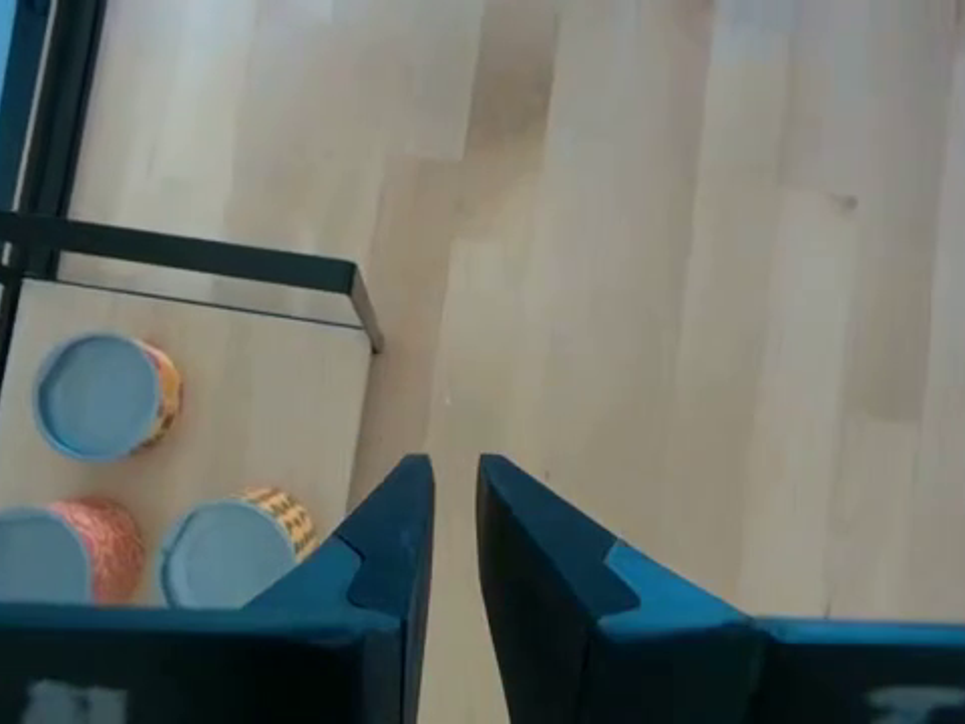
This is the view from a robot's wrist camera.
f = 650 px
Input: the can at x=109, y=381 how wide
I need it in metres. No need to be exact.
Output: About 0.07 m
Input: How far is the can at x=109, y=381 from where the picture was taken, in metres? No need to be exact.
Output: About 0.32 m
